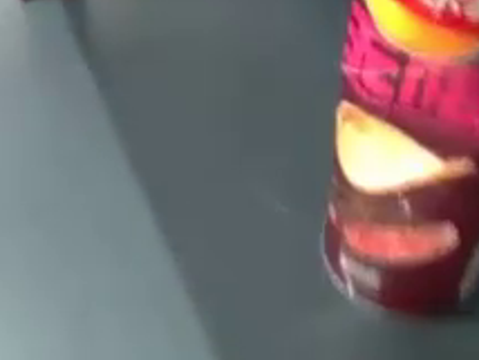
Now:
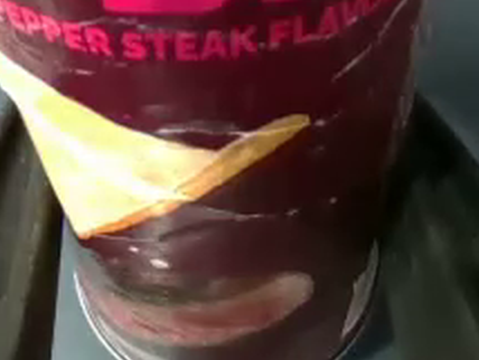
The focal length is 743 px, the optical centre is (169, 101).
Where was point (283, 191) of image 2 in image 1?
on the gripper
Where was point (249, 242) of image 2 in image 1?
on the gripper
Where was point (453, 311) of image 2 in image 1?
on the gripper
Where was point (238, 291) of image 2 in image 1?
on the gripper
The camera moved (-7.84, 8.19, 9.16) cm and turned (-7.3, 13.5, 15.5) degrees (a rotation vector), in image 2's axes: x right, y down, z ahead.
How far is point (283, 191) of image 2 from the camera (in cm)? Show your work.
In image 1: it moves with the camera, so can't triangulate
Depth ≈ 8.4 cm
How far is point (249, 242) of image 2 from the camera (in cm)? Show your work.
In image 1: it moves with the camera, so can't triangulate
Depth ≈ 9.0 cm
